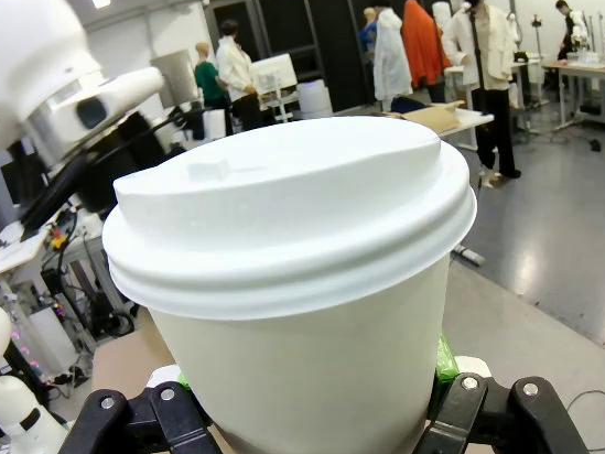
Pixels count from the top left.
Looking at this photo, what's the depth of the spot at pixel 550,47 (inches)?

Its depth is about 185.5 in.

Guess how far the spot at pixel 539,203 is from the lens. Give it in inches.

It's about 102.1 in away.

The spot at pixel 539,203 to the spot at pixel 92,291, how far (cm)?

Close to 309.3 cm.

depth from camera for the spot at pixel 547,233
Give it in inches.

It's 88.1 in away.

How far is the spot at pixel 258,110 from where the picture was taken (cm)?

I'd say 425.5 cm.

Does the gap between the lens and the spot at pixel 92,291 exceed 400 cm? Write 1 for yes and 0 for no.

0

